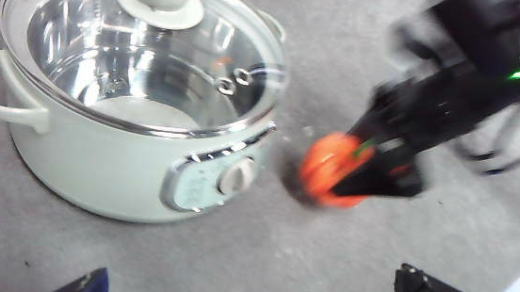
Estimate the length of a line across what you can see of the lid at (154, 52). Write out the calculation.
True span: about 23.5 cm
Opposite edges: (10, 52), (283, 52)
Span in the image = 283 - 10 = 273 px
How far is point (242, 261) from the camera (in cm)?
42.6
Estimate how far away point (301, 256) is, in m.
0.448
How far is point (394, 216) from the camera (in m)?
0.520
